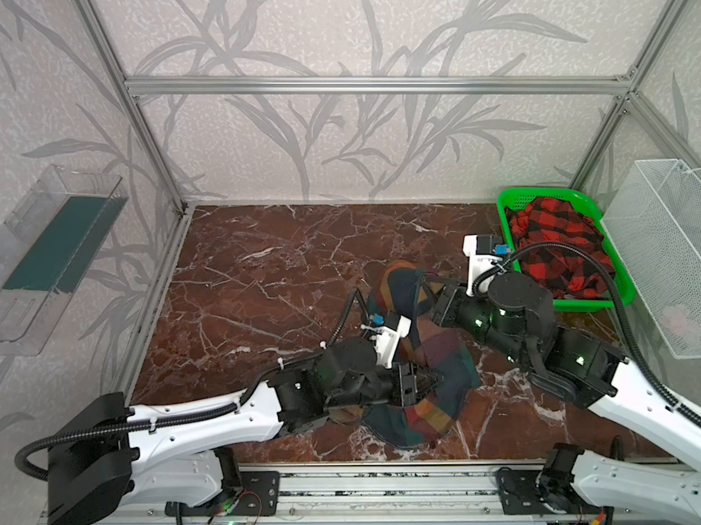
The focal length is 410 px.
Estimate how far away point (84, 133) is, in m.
0.867
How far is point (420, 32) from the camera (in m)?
0.908
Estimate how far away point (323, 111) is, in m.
1.051
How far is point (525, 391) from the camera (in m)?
0.885
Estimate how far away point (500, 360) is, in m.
0.932
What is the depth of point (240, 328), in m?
0.987
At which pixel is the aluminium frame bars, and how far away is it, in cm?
(637, 111), 97.0 cm
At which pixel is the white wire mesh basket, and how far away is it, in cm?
(692, 288), 80.6 cm
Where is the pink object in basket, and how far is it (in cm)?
(677, 318), 75.6 cm
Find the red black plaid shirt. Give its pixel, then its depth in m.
(533, 223), 1.104 m
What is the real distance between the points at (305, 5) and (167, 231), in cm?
76.4
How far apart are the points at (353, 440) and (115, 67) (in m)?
0.964
